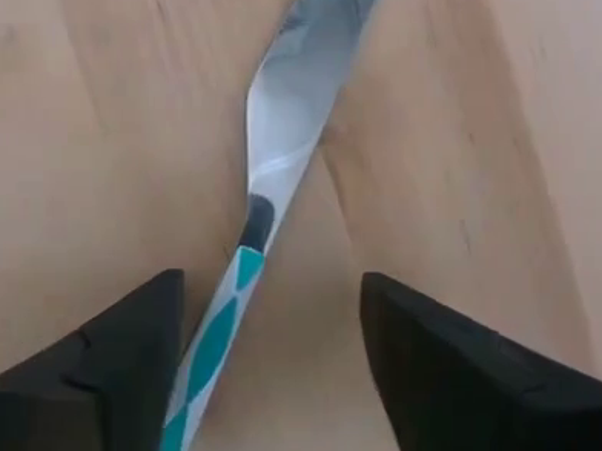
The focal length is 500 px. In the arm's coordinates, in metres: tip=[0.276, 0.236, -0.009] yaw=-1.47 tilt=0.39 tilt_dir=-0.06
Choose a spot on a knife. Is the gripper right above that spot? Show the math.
Knife: at (263, 217)
Going straight down, the gripper lands at: (281, 286)
Gap right in the image ≈ -0.004 m
Gap up in the image ≈ 0.016 m
Image right, in the arm's axes = (cos(yaw), sin(yaw)) = (cos(-1.47), sin(-1.47)) = (0.101, -0.995)
Image up, in the arm's axes = (-sin(yaw), cos(yaw)) = (0.995, 0.101)
Move = gap right × image right + gap up × image up = -0.004 × (0.101, -0.995) + 0.016 × (0.995, 0.101) = (0.016, 0.006) m
Goal = tip + move = (0.276, 0.236) + (0.016, 0.006) = (0.292, 0.242) m
Length of the move = √(0.016² + 0.006²) = 0.017 m
Lined up (within 0.02 m)? 0.017 < 0.02, so yes
